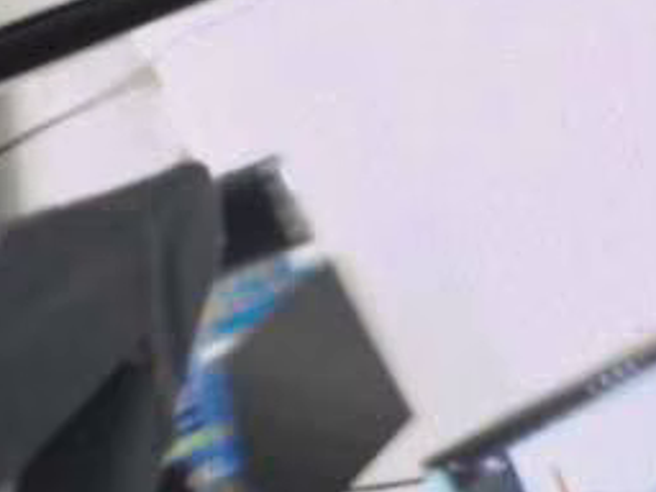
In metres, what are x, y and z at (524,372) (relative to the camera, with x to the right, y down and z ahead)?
(0.148, 0.097, 1.244)

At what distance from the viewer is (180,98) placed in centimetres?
114.5

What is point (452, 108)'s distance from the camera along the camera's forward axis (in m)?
1.154

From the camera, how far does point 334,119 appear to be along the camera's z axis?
115.3 cm

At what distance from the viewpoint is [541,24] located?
44.59 inches

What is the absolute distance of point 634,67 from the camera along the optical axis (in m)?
1.153

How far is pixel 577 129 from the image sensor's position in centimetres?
116.9

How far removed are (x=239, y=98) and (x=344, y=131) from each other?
7.7 centimetres

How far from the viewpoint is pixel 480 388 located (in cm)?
124.4

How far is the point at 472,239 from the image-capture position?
3.925ft

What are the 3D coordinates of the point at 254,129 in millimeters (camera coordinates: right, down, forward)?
(-51, -82, 1154)

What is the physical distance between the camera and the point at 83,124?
3.753 feet

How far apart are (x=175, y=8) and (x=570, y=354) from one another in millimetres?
575

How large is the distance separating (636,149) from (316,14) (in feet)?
0.841

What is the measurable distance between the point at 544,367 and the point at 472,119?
0.692 ft

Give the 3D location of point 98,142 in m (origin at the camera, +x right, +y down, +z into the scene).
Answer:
(-0.156, -0.072, 1.148)
